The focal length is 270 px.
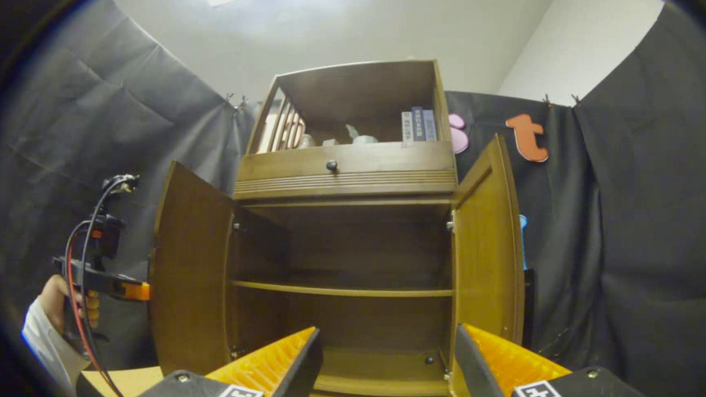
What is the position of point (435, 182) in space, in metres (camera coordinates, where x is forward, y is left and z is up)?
(0.525, -0.171, 0.039)

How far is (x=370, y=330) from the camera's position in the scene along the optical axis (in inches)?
25.63

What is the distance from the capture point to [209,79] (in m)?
1.957

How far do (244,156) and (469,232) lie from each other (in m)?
0.578

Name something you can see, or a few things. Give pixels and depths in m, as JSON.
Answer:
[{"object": "cabinet", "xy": [344, 166], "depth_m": 0.586}]

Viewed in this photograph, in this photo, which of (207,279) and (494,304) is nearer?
(494,304)

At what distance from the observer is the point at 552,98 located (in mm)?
1164

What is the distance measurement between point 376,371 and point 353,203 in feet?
1.445

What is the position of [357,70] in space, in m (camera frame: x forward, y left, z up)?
(0.841, -0.003, 0.522)

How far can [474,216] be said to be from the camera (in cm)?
34.7

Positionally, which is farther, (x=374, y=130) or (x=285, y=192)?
(x=374, y=130)

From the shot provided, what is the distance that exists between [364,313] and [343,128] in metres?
0.823

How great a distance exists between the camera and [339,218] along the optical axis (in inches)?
27.16

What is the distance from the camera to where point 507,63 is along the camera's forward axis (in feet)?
5.645

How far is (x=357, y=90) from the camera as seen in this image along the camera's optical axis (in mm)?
927

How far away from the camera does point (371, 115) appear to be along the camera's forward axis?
41.12 inches

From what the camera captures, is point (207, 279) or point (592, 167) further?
point (592, 167)

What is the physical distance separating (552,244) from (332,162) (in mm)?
839
